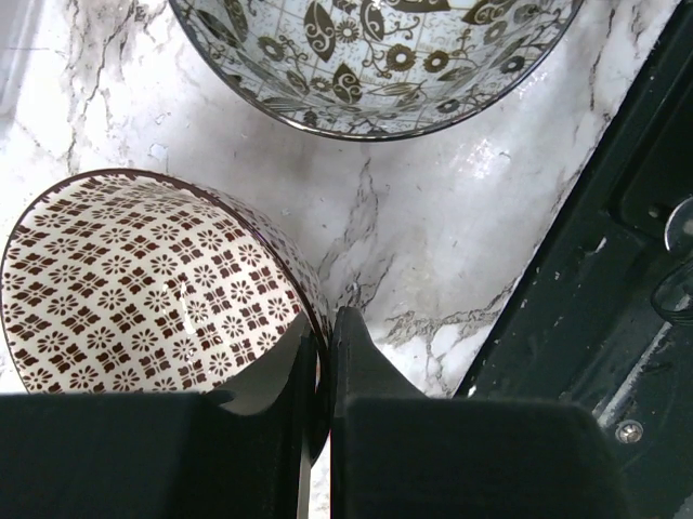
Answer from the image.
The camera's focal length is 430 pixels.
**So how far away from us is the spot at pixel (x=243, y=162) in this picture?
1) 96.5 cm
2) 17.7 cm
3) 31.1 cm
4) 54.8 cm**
2) 17.7 cm

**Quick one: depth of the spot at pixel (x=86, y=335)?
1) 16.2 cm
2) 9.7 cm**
1) 16.2 cm

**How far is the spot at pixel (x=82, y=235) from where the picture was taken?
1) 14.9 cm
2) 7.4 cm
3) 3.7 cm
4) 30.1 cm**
1) 14.9 cm

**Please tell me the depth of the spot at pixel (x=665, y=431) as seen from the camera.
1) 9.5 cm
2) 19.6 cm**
2) 19.6 cm

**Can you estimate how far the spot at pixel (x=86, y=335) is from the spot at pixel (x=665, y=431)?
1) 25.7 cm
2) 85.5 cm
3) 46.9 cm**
1) 25.7 cm

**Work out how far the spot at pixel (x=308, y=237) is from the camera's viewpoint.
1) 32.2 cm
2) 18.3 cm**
2) 18.3 cm

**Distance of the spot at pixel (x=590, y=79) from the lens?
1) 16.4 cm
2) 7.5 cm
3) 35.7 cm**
1) 16.4 cm

